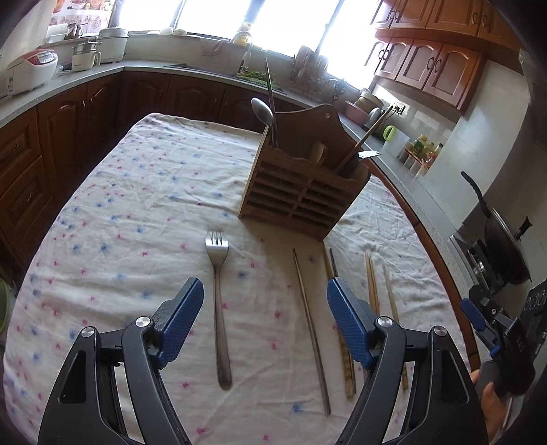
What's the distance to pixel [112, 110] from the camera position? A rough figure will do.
94 cm
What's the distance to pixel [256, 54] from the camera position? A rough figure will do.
125 cm
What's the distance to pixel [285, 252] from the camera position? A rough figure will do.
28 cm
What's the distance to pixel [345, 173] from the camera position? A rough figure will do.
29 cm
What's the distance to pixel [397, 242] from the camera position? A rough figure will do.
42 cm
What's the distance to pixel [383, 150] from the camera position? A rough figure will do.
97 cm
